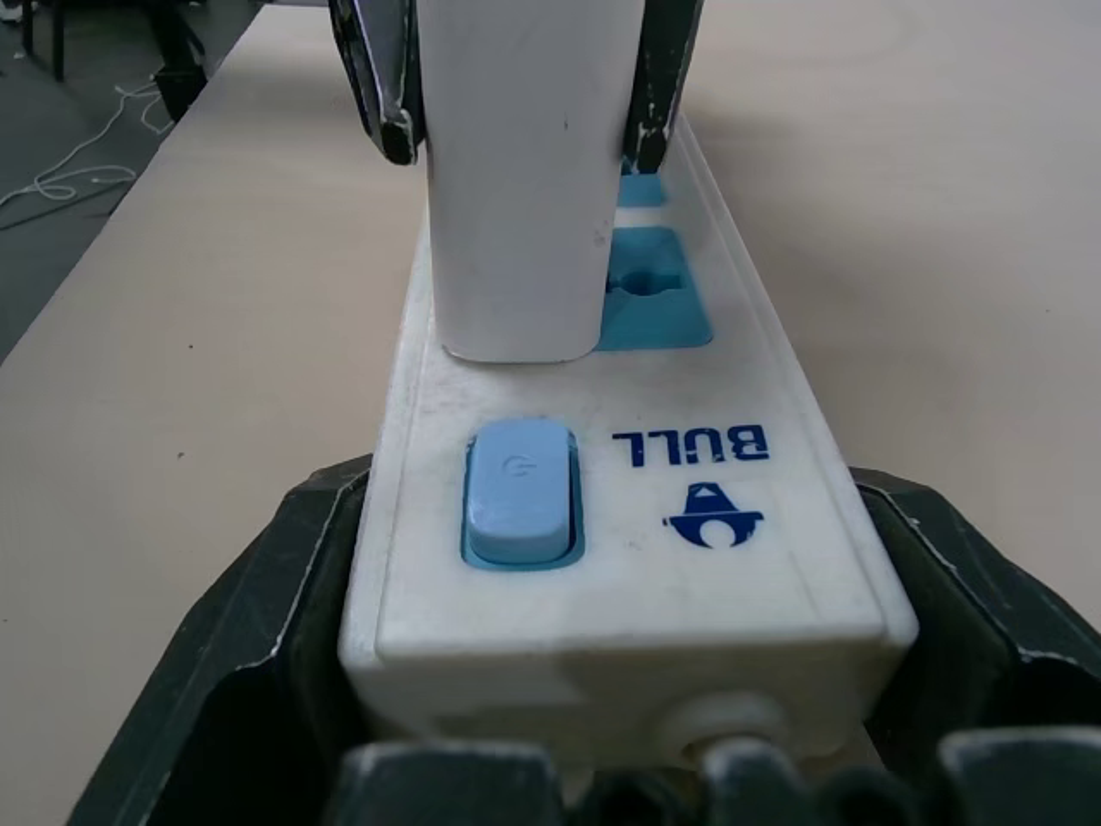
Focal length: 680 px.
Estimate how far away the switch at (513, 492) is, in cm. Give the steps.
Physical size ~ 1.1 cm
Endpoints: (467, 492), (570, 492)
Size in pixels = 570 - 467 = 103 px
Distance = focal length * physical size / size in pixels = 680 * 1.1 / 103 = 7.3 cm
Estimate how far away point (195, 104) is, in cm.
26.7
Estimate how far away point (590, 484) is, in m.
0.07
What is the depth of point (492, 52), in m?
0.07
